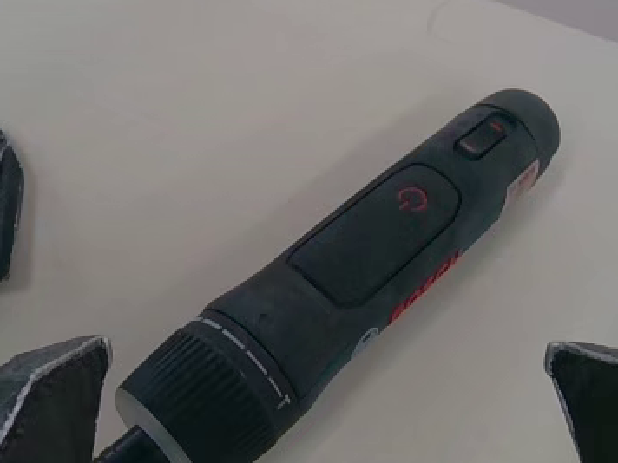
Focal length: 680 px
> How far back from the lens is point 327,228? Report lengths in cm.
19.4 cm.
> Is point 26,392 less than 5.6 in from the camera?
Yes
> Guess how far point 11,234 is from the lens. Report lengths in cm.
It's roughly 21.5 cm from the lens.
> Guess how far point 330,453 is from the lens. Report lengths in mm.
About 181 mm from the camera.
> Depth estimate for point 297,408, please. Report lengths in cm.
About 16.0 cm.
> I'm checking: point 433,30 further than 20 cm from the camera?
Yes
